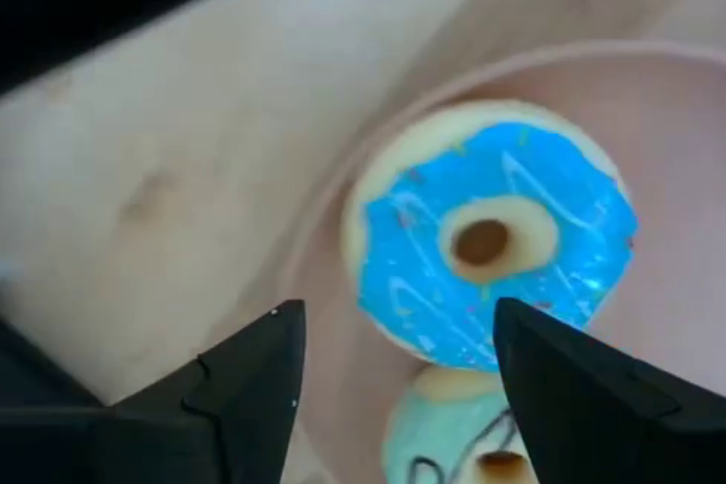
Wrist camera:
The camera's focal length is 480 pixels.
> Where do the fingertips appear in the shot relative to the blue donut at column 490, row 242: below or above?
below
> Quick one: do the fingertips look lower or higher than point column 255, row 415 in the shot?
higher
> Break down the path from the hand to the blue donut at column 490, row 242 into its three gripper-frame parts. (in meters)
right 0.026; up 0.009; forward 0.029
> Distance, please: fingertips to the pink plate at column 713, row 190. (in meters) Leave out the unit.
0.108
